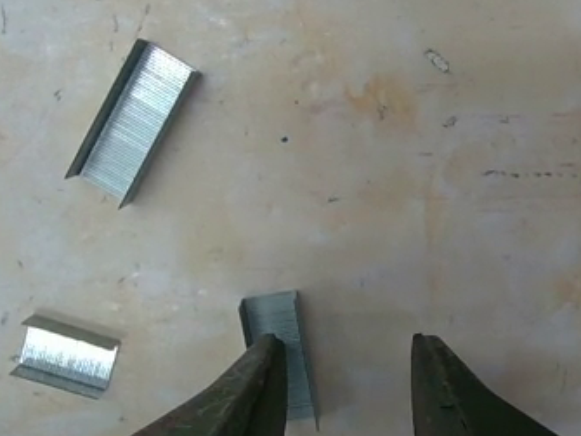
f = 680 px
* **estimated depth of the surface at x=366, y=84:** 6 in.
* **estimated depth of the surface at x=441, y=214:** 6 in.
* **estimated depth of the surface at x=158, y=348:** 6 in.
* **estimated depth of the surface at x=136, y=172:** 6 in.
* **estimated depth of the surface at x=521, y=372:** 6 in.
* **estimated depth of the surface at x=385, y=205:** 6 in.
